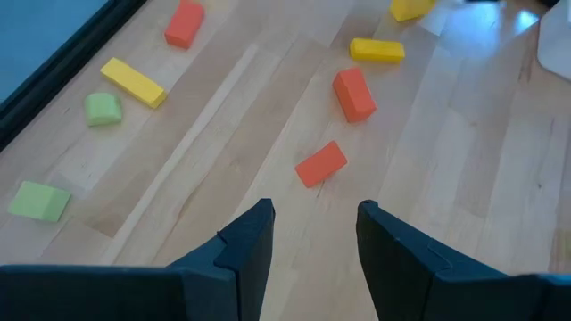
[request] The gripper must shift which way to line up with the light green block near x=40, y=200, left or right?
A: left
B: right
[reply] A
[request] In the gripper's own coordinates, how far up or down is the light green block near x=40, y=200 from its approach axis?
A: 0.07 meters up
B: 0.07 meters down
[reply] B
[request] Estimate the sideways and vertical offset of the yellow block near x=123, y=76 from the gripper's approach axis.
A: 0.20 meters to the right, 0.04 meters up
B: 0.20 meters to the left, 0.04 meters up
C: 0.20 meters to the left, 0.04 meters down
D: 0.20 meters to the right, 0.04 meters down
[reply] B
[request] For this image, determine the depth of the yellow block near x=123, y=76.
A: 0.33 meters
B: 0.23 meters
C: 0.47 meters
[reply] A
